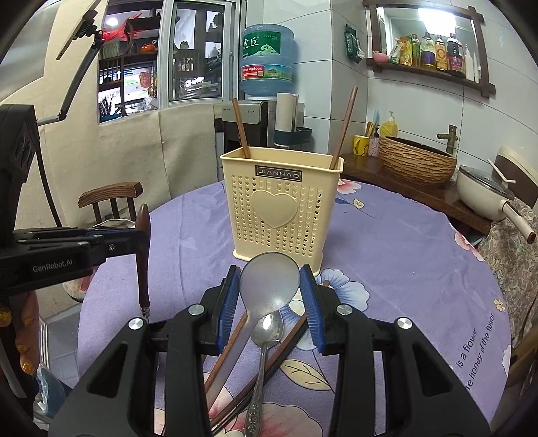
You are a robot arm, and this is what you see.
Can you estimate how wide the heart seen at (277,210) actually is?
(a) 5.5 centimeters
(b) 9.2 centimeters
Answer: (a)
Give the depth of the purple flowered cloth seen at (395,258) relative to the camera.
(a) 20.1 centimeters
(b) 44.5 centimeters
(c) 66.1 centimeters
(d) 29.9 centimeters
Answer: (d)
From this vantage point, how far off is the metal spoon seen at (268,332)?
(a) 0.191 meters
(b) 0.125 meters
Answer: (a)
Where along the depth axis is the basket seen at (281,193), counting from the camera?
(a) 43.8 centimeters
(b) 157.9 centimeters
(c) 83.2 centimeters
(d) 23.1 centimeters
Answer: (d)
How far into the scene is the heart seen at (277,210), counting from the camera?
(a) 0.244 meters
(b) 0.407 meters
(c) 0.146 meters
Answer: (a)
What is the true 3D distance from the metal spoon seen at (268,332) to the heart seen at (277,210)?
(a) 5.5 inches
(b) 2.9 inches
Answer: (a)
